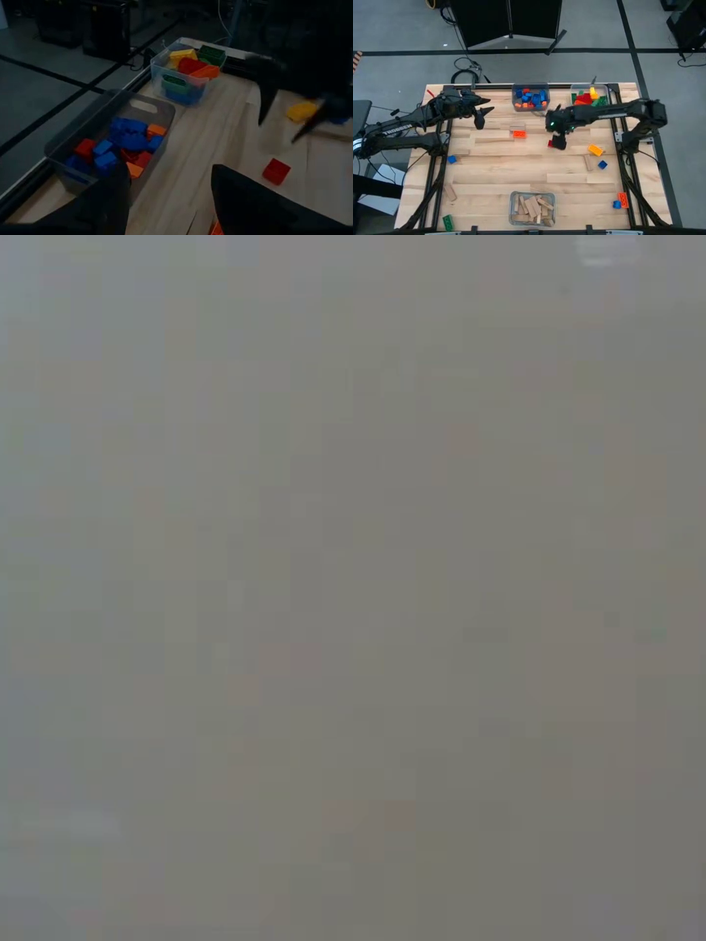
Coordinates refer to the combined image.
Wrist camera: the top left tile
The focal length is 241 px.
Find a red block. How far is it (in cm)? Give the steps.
Pixel: (277, 170)
Edge pixels: (269, 181), (282, 162)
Apparent span = √((282 - 269)² + (181 - 162)²) = 23 px
True span ≈ 3.8 cm
Distance from the camera = focal length · true span / apparent span = 241 · 3.8 / 23 = 39.8 cm
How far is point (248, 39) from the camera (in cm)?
291.8
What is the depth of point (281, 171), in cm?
39.4
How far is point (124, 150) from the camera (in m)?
0.407
